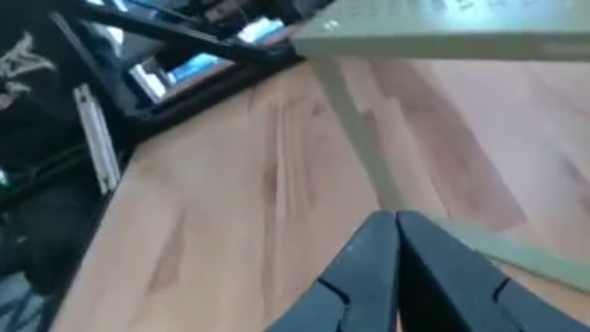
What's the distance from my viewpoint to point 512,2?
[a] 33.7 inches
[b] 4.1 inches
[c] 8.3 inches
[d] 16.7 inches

[c]

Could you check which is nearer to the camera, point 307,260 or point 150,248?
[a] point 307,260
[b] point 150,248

[a]

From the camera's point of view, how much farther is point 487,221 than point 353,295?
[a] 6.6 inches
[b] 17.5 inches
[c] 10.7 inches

[c]

